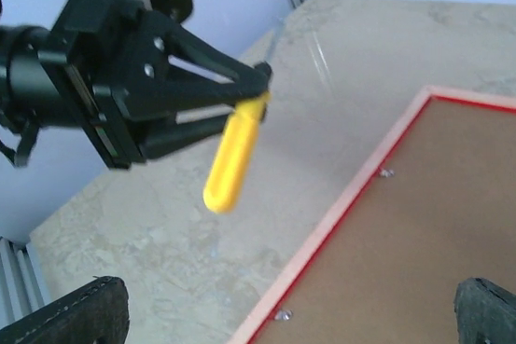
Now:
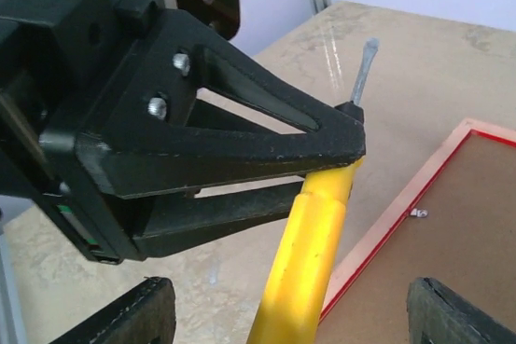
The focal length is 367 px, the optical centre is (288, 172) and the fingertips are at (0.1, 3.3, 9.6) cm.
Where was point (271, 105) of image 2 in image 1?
[212, 66]
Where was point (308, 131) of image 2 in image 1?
[234, 80]
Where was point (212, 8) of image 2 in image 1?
[173, 2]
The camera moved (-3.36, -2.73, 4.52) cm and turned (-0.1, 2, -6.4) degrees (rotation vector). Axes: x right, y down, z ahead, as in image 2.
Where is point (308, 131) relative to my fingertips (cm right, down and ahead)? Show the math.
Match in image 1: (234, 80)
Lens distortion: small
With the camera's turn undone = (234, 80) rotated by (0.1, -2, 6.4) degrees = (232, 73)
Parallax in x = 232 - 308 = -76 px
Pixels from centre = 232 - 288 = -56 px
Depth = (focal length * move right - pixels from centre * move ahead) / parallax = (367 * (-3.36) - (-56) * 4.52) / (-76) = (-1233.12 - (-253.12)) / (-76) = -980 / (-76) = 12.9 cm
Right of the camera = (x - centre x) * depth / focal length = (308 - 288) * 12.9 / 367 = 0.7 cm
Down from the camera = (y - centre y) * depth / focal length = (131 - 172) * 12.9 / 367 = -1.4 cm
From the fingertips = (right, down, depth) - fingertips = (0.7, -1.4, 12.9) - (0.1, 3.3, 9.6) = (0.6, -4.7, 3.3) cm
Would the fingertips close on that exact spot? no
